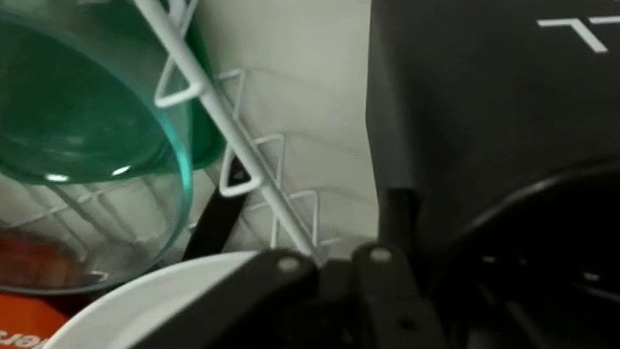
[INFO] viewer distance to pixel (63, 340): 13 in
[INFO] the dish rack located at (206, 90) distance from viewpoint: 8 in
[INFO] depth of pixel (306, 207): 15 in
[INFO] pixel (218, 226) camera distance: 14 in
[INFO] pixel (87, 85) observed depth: 12 in
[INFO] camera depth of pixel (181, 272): 13 in
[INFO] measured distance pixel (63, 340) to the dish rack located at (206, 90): 8 in
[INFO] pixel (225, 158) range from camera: 13 in
